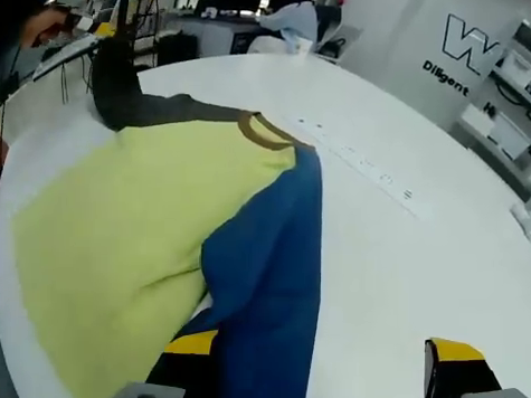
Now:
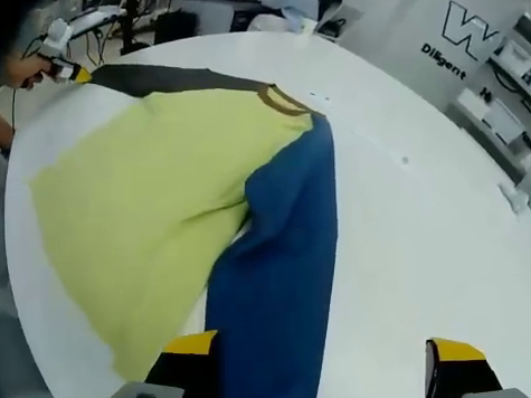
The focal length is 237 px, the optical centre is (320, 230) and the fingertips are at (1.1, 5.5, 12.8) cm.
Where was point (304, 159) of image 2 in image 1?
[284, 202]
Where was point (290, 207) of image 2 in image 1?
[264, 262]
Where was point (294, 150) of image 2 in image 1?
[271, 194]
